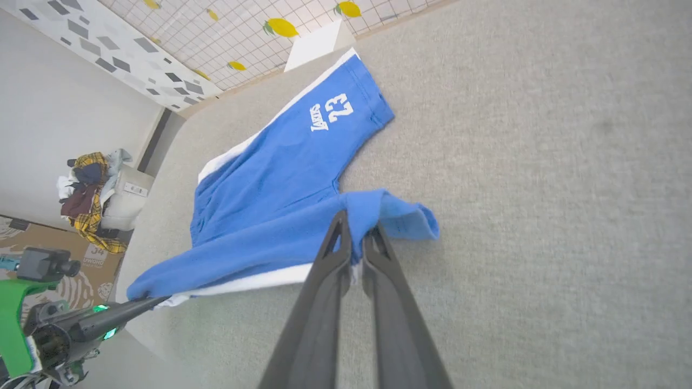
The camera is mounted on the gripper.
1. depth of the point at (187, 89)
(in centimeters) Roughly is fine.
It's about 139 centimeters away.
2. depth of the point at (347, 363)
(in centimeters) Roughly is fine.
It's about 21 centimeters away.
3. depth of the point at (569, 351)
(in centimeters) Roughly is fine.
It's about 14 centimeters away.
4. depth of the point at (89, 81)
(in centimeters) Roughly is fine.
It's about 157 centimeters away.
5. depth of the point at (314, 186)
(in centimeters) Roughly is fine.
It's about 28 centimeters away.
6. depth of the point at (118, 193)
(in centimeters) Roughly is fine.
It's about 137 centimeters away.
